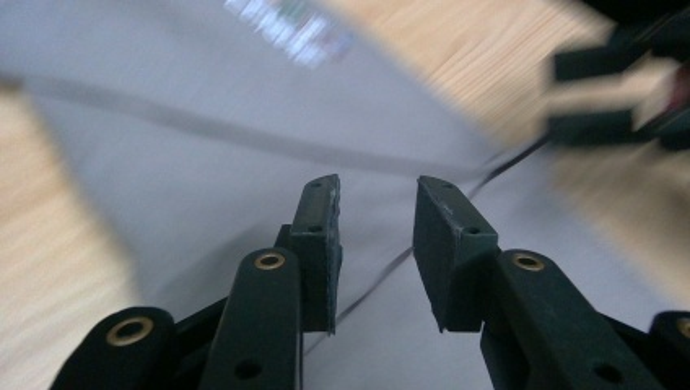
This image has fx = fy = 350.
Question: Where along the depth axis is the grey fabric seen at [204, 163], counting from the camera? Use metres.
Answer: 0.199 meters.

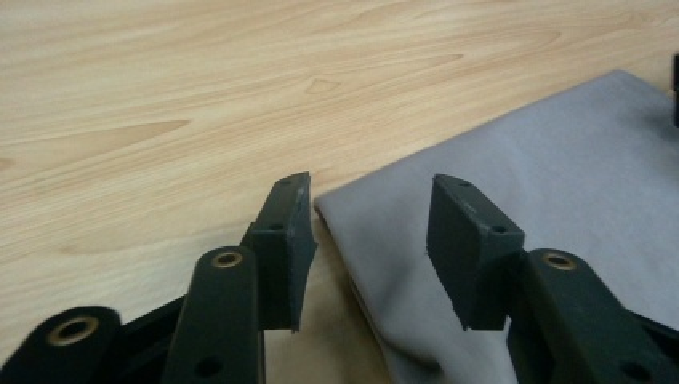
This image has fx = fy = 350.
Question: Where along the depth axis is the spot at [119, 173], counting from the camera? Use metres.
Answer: 0.150 meters.

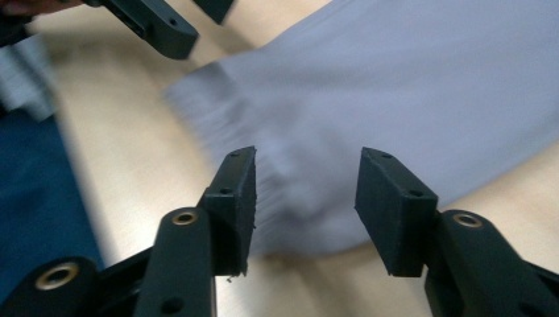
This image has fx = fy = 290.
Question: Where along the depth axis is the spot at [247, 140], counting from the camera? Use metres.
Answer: 0.176 meters.

